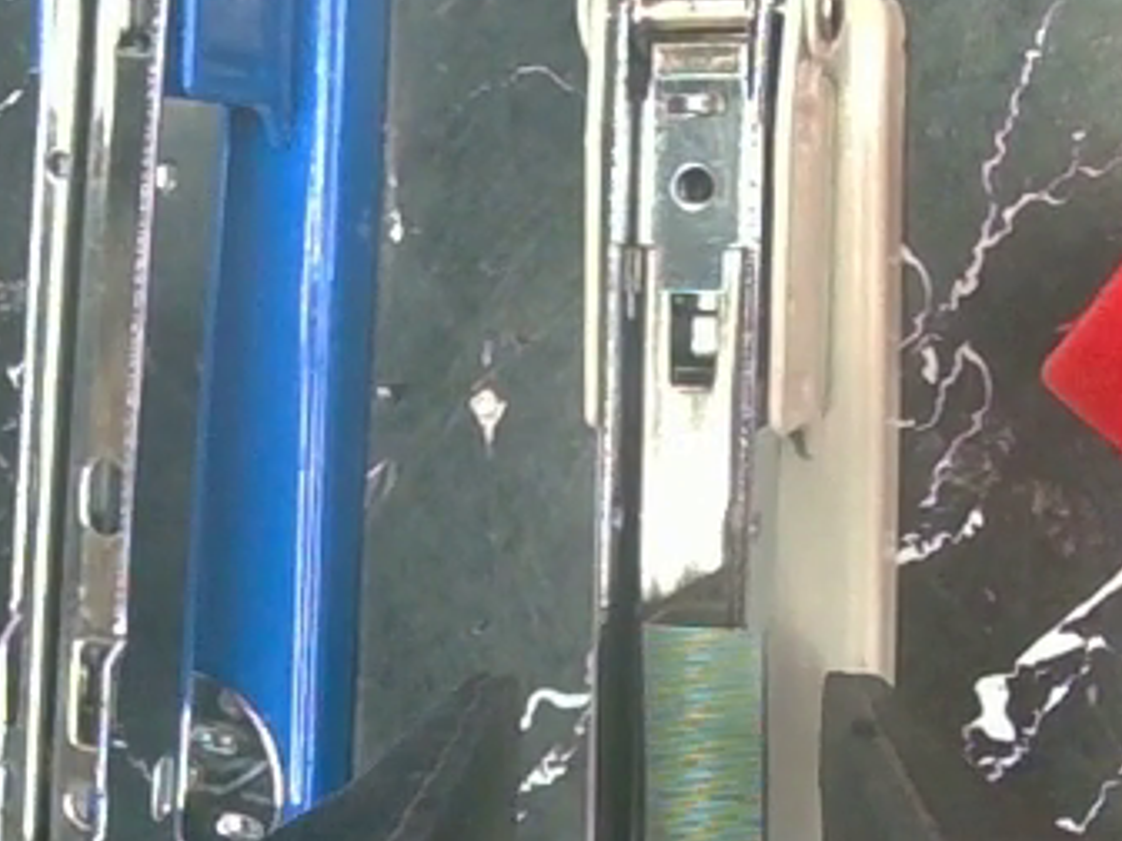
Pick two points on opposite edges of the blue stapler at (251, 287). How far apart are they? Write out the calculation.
Actual span ≈ 3.9 cm
Edges: (32, 277), (372, 294)
Span in the image = √((372 - 32)² + (294 - 277)²) = 340 px
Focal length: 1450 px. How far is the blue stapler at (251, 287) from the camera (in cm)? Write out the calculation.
Depth = focal length × actual span / span in the image = 1450 × 3.9 / 340 = 16.6 cm
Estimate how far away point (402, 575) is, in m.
0.19
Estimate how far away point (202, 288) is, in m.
0.17
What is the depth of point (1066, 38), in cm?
15.5
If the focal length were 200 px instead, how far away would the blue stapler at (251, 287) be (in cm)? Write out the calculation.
Depth = focal length × actual span / span in the image = 200 × 3.9 / 340 = 2.3 cm
